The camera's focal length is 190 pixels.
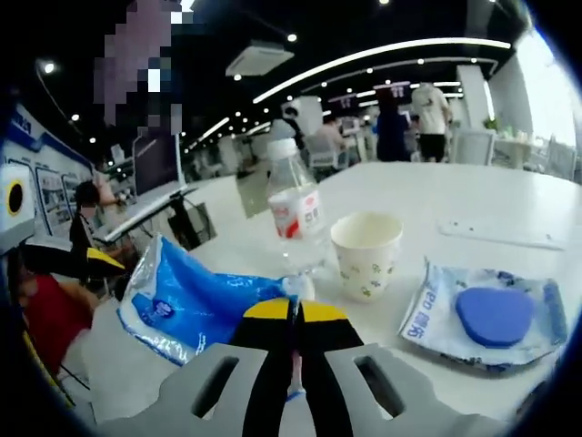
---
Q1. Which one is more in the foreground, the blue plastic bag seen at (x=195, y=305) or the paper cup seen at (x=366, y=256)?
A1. the blue plastic bag

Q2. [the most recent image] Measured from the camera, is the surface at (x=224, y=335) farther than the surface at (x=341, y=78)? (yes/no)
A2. no

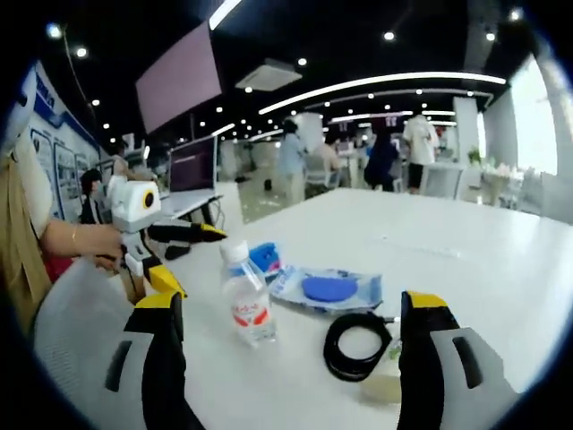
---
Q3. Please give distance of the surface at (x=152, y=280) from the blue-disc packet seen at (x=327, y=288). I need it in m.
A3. approx. 0.292m

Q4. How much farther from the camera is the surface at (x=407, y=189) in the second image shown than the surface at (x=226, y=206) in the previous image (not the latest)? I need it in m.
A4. 0.438m

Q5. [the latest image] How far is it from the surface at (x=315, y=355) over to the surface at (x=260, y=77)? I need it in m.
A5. approx. 3.523m

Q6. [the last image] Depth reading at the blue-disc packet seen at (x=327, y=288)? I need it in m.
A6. approx. 0.336m

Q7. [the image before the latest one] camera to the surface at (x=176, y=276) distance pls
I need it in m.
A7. approx. 0.111m

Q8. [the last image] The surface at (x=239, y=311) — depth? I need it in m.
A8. approx. 0.198m

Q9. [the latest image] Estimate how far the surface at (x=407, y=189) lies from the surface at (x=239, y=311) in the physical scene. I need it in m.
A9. approx. 2.664m

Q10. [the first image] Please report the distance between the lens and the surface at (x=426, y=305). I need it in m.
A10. approx. 0.133m

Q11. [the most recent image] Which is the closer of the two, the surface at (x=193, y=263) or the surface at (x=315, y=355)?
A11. the surface at (x=315, y=355)

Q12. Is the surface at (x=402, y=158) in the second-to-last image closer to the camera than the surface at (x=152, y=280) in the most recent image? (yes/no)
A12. no

